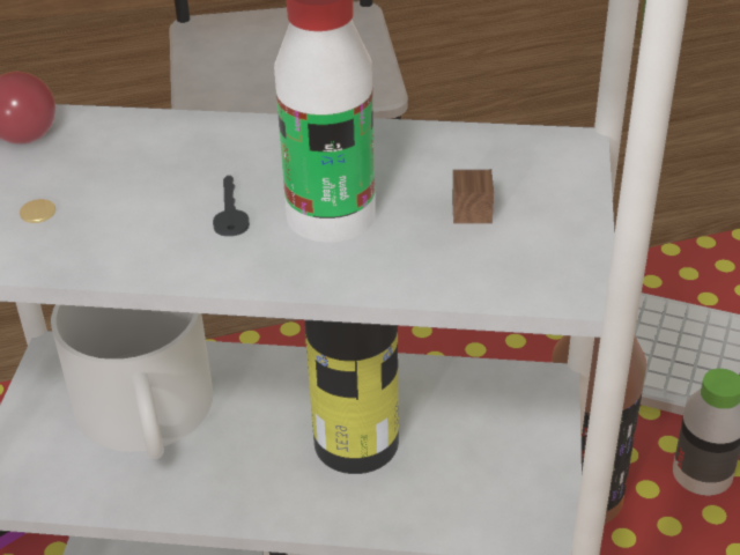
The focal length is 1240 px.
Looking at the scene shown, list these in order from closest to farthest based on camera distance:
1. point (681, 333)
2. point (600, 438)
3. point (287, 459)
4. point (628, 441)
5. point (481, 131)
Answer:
1. point (600, 438)
2. point (481, 131)
3. point (287, 459)
4. point (628, 441)
5. point (681, 333)

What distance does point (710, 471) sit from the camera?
95.4 centimetres

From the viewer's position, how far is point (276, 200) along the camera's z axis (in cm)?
64.7

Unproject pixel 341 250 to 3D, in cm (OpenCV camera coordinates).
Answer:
(-1.4, -1.4, 61.5)

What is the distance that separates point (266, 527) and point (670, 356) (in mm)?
481

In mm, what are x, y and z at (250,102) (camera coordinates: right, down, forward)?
(-223, -326, 2305)

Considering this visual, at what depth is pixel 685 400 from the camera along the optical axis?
1.031m

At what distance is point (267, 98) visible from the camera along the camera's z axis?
2.313 meters

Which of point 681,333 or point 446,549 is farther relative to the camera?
point 681,333

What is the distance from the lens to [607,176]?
25.86 inches

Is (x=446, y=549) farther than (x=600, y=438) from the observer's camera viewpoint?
Yes

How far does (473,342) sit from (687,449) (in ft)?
0.753

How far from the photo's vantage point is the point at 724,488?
97.3 centimetres

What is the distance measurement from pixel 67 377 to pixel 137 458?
65 millimetres

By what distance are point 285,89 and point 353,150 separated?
4.5 cm

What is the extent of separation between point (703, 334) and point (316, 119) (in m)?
0.622

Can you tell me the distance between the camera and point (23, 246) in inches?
24.50

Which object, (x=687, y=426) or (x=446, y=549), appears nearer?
(x=446, y=549)

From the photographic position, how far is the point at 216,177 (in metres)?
0.664

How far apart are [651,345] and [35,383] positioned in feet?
1.762

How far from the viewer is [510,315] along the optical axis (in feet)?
1.889

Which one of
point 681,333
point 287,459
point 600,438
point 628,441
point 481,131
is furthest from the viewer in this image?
point 681,333

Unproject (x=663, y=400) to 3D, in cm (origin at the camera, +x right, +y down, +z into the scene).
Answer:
(24.5, 10.3, 103.4)
